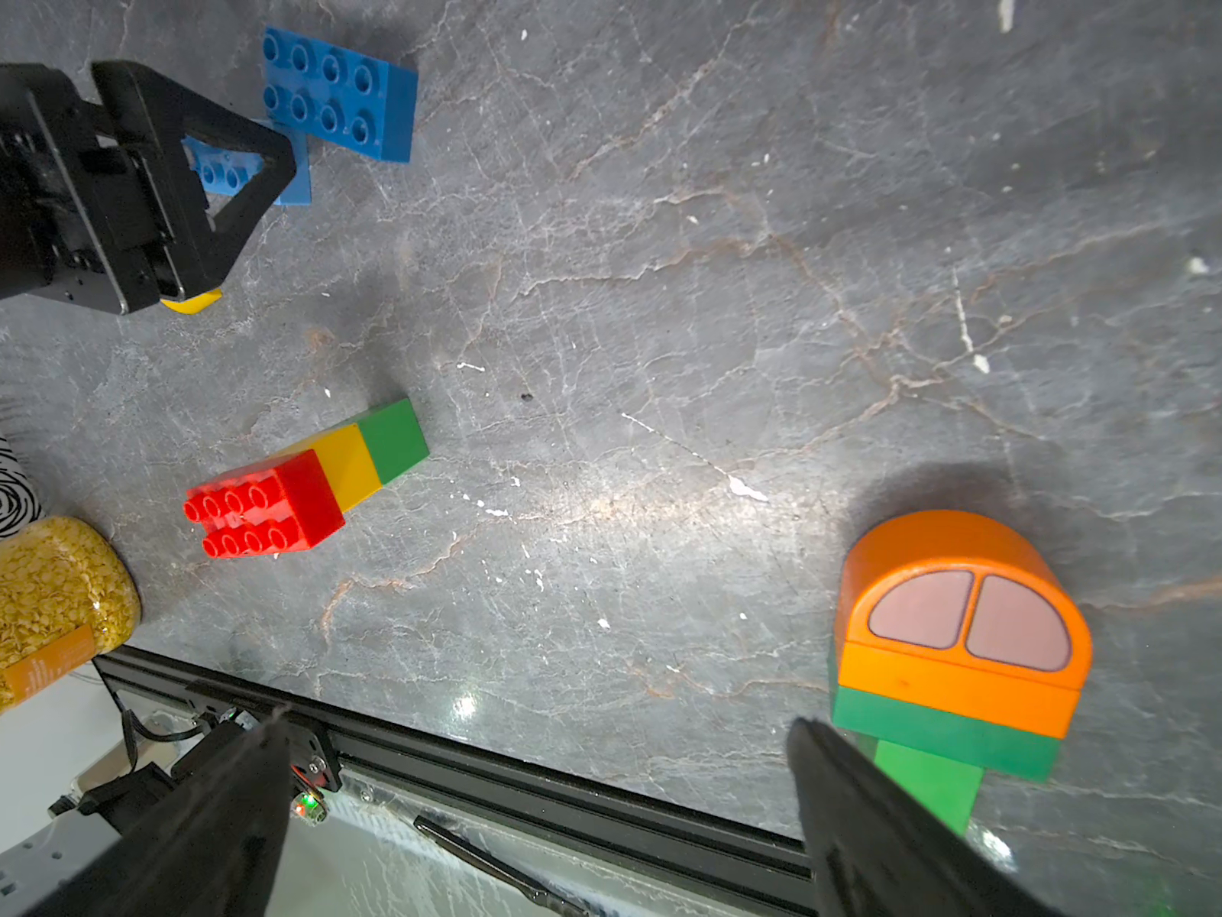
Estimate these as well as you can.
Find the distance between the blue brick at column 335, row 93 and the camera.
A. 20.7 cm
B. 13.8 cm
A. 20.7 cm
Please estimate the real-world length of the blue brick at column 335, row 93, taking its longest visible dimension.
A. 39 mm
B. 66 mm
B. 66 mm
